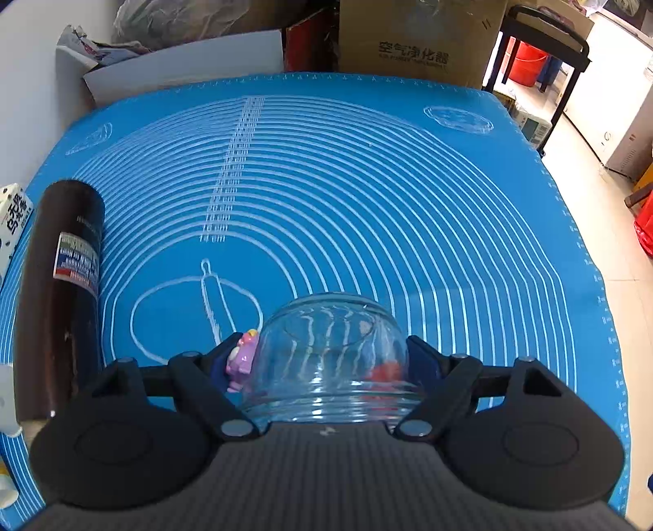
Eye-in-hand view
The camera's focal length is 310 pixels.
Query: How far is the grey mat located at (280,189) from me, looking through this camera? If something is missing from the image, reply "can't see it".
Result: can't see it
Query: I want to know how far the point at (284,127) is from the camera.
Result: 29.0 cm.
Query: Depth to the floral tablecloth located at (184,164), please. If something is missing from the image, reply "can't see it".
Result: can't see it
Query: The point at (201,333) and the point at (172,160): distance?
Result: 19.1 cm.
